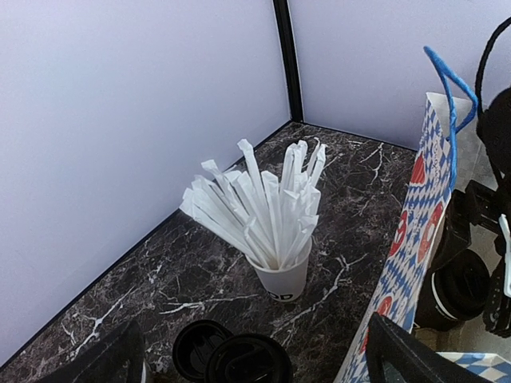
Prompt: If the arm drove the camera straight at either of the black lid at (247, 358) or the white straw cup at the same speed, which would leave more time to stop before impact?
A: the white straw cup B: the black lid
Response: A

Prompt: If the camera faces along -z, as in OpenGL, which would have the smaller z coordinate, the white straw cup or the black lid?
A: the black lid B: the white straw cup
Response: B

